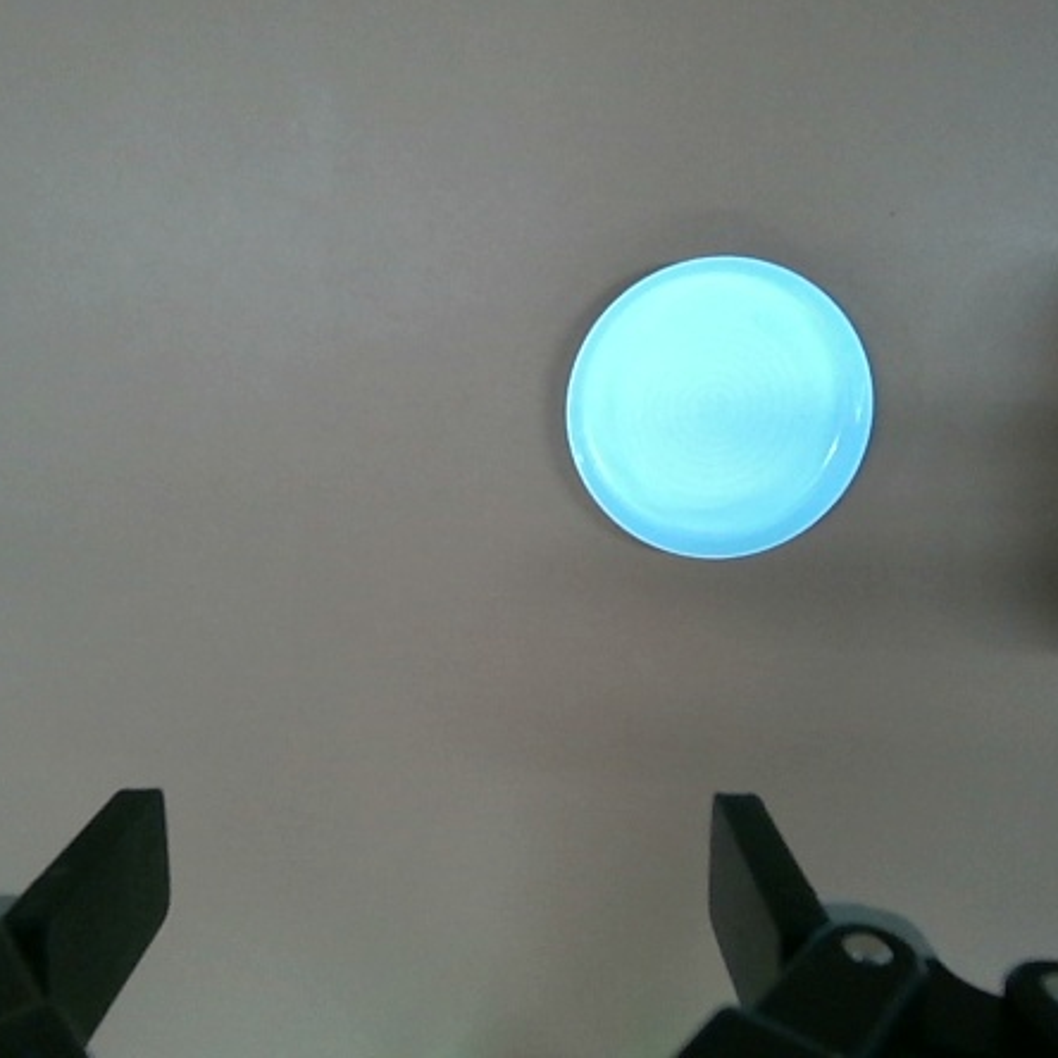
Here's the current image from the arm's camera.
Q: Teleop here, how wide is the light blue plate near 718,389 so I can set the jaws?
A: 18.5 centimeters
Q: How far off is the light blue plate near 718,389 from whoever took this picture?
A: 57.7 centimeters
